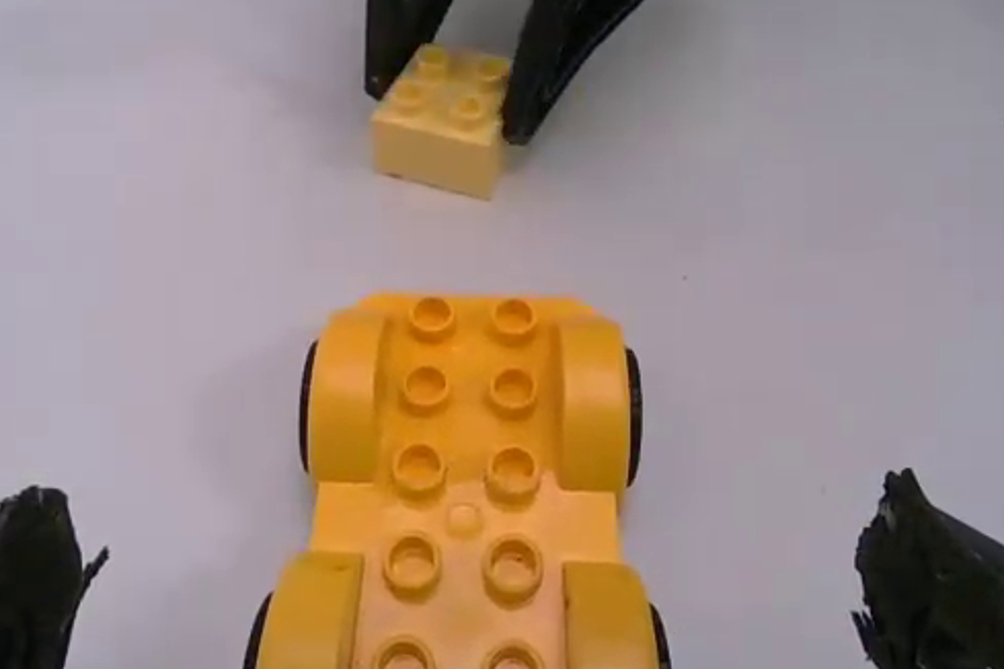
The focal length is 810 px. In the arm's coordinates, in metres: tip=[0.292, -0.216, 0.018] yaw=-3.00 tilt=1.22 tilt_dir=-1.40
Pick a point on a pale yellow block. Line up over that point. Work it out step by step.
Pale yellow block: at (436, 128)
Spot straight below the gripper: (482, 635)
Gap right in the picture ≈ -0.009 m
Gap up in the picture ≈ 0.119 m
Picture right, in the arm's axes = (cos(yaw), sin(yaw)) = (cos(-3.00), sin(-3.00)) = (-0.990, -0.141)
Picture up, in the arm's axes = (-sin(yaw), cos(yaw)) = (0.141, -0.990)
Move = gap right · picture right + gap up · picture up = -0.009 · (-0.990, -0.141) + 0.119 · (0.141, -0.990) = (0.026, -0.117) m
New position = tip + move = (0.292, -0.216) + (0.026, -0.117) = (0.318, -0.333) m
Distance to move = √(0.026² + (-0.117)²) = 0.120 m
Already lined up (within 0.02 m)? 0.120 ≥ 0.02, so no
